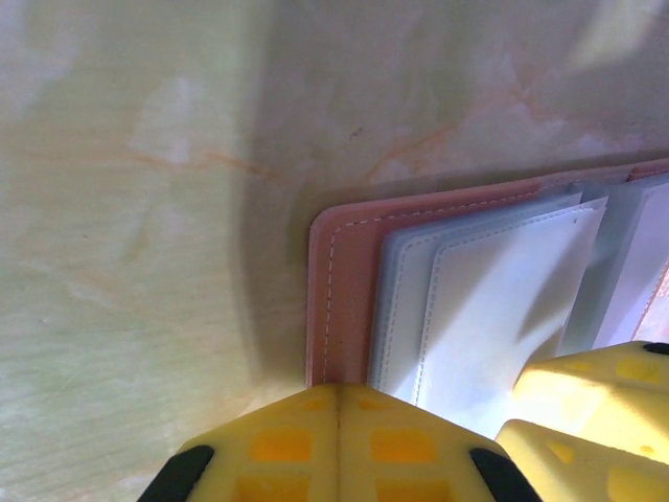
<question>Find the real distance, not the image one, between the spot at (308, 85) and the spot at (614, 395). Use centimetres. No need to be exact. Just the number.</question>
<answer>11</answer>
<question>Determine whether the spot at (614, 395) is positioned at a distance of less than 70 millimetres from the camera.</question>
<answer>no</answer>
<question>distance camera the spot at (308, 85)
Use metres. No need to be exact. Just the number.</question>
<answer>0.06</answer>
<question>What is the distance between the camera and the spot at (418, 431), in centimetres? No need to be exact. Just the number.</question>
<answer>7</answer>
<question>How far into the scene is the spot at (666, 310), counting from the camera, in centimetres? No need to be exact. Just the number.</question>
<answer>21</answer>
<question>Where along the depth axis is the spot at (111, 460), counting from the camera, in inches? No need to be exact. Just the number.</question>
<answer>3</answer>
